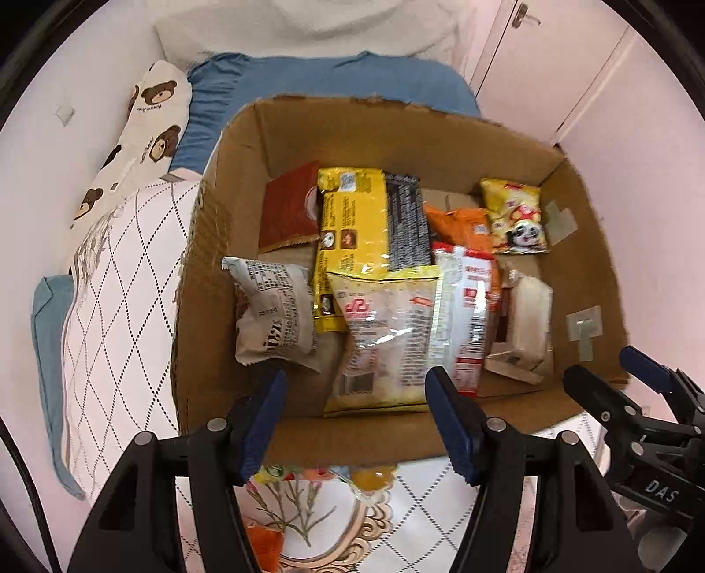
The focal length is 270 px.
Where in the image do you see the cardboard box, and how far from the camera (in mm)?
(353, 434), 155 mm

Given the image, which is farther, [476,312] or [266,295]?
[476,312]

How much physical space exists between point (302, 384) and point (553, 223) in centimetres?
31.5

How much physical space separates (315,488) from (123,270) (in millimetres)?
319

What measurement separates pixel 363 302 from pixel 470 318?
0.331 feet

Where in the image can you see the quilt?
(119, 282)

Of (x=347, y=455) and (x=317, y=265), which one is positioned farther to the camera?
(x=317, y=265)

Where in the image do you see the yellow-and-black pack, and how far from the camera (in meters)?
(366, 225), 0.216 meters

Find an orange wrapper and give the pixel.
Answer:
(262, 540)

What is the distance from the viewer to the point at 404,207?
23.0 cm

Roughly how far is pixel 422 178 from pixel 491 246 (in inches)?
4.04

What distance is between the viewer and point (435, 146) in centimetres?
22.0

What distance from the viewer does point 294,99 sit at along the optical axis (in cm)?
16.9

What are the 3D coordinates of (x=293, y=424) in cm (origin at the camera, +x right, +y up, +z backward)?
(-4.4, -9.1, -17.8)

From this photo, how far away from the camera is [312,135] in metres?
0.20

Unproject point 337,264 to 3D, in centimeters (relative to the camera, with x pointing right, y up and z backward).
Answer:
(-1.3, 2.7, -20.9)

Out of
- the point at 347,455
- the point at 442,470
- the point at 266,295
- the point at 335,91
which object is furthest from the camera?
the point at 335,91

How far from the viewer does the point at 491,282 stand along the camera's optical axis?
0.784 ft

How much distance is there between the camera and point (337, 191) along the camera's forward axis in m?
0.22

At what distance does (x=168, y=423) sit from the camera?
203mm

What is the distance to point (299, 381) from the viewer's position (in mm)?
208
